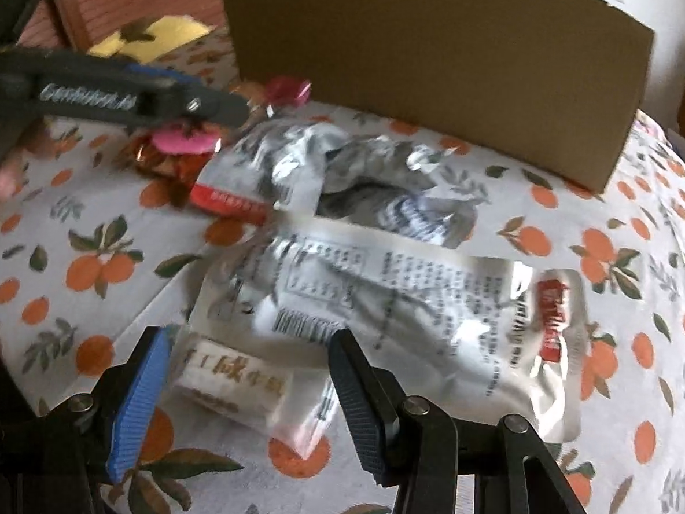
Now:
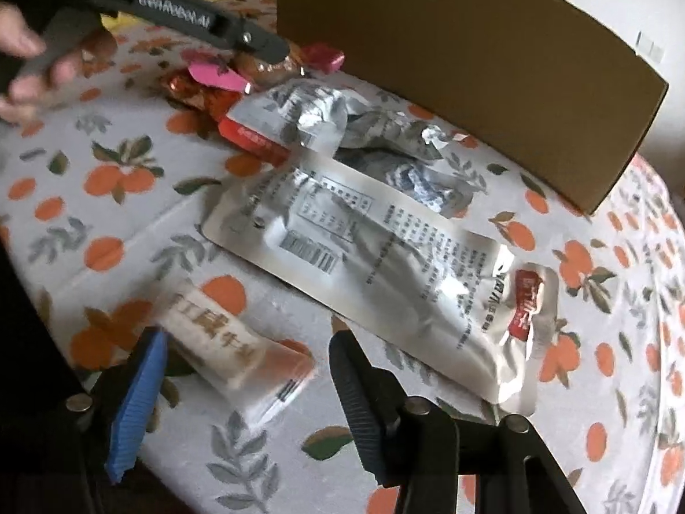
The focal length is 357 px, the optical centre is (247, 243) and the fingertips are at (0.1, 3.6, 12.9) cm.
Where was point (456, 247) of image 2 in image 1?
[467, 278]
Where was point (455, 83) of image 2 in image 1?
[435, 87]
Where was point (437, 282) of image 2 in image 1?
[453, 332]
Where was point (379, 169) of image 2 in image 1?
[368, 209]
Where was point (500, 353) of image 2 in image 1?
[534, 384]
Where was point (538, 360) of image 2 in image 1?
[576, 378]
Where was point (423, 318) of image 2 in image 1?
[445, 374]
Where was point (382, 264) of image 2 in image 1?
[389, 326]
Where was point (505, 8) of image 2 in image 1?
out of view
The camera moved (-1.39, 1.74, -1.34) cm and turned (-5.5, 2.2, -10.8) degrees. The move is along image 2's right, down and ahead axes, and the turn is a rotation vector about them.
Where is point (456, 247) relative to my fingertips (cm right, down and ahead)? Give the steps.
Same point in image 1: (467, 278)
Lens distortion: too large to triangulate
Estimated depth: about 14.4 cm
Right of the camera: about 9.6 cm
Down from the camera: about 0.2 cm
Offset = (right, down, depth) - fingertips = (9.6, 0.2, 14.4) - (0.1, 3.6, 12.9) = (9.5, -3.4, 1.5) cm
If I closed now, would that point be between the fingertips? no
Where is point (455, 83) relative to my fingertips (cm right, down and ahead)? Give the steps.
Same point in image 1: (435, 87)
Lens distortion: too large to triangulate
Estimated depth: about 20.1 cm
Right of the camera: about 14.5 cm
Down from the camera: about -11.2 cm
Offset = (right, down, depth) - fingertips = (14.5, -11.2, 20.1) - (0.1, 3.6, 12.9) = (14.4, -14.8, 7.2) cm
If I closed now, would that point be between the fingertips? no
